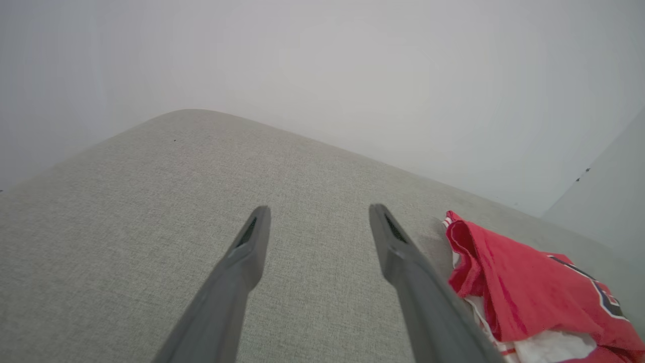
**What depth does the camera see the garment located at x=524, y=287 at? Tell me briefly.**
Close to 22.7 centimeters.

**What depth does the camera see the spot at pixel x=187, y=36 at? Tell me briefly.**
Close to 57.7 centimeters.

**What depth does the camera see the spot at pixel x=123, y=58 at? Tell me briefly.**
Close to 61.3 centimeters.

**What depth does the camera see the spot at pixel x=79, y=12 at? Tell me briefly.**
Close to 55.8 centimeters.

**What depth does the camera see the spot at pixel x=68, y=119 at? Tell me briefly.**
Close to 66.1 centimeters.

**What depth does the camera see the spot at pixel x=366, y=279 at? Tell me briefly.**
Close to 24.3 centimeters.

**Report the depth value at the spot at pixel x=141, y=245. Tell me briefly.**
Somewhere near 21.0 centimeters.

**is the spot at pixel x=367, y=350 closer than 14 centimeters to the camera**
Nope

